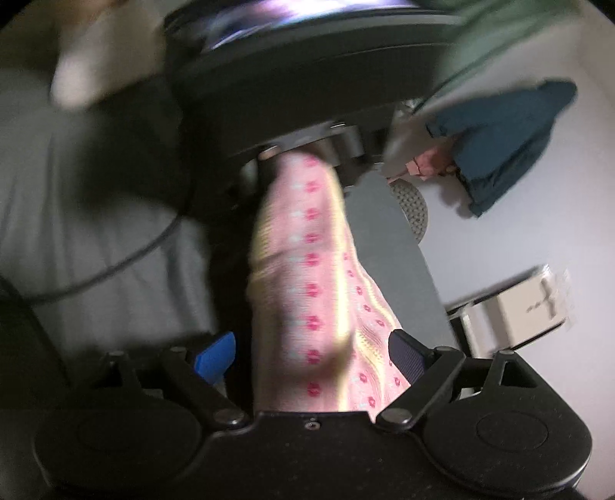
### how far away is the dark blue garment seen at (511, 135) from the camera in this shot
Roughly 100.7 centimeters.

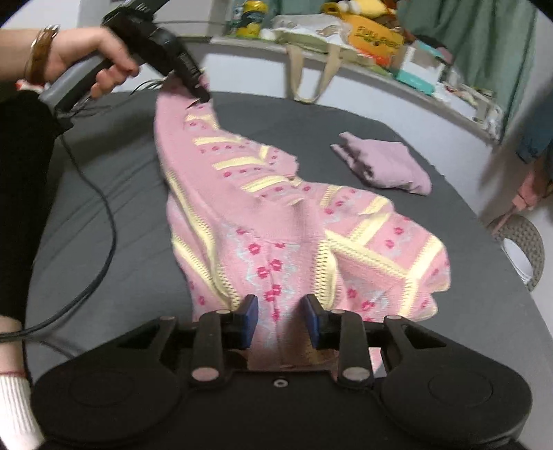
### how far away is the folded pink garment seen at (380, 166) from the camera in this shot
Roughly 37.4 centimeters.

